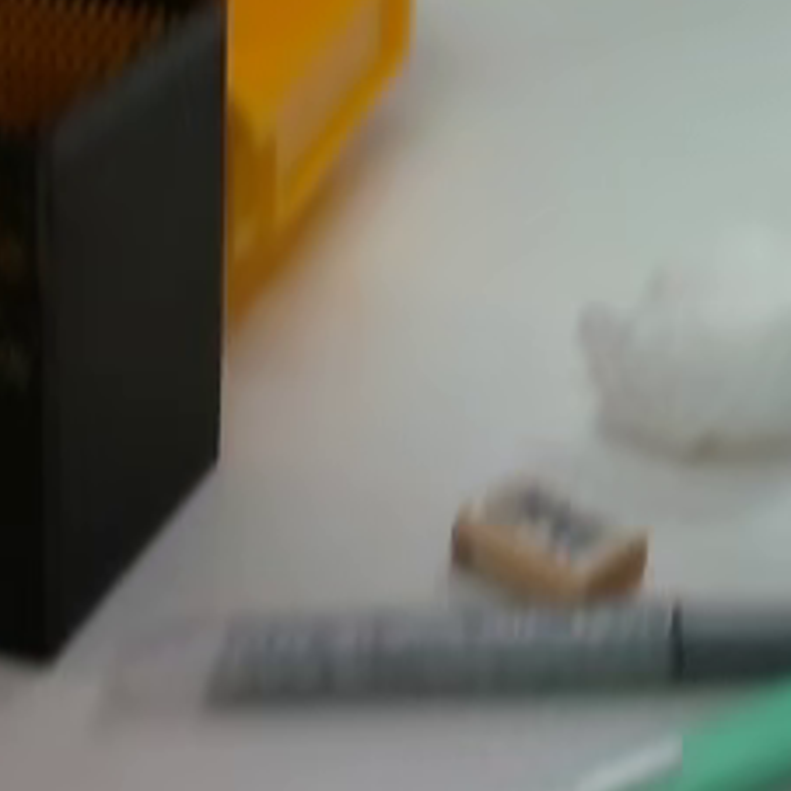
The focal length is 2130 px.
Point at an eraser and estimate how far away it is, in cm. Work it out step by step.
Location: (530, 537)
Edges: (470, 508), (632, 590)
Size in pixels = √((632 - 470)² + (590 - 508)²) = 182 px
Real size ≈ 3.5 cm
Depth = focal length · real size / size in pixels = 2130 · 3.5 / 182 = 41.0 cm
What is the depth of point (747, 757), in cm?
36.1
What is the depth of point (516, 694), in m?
0.38
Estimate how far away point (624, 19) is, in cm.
68.5
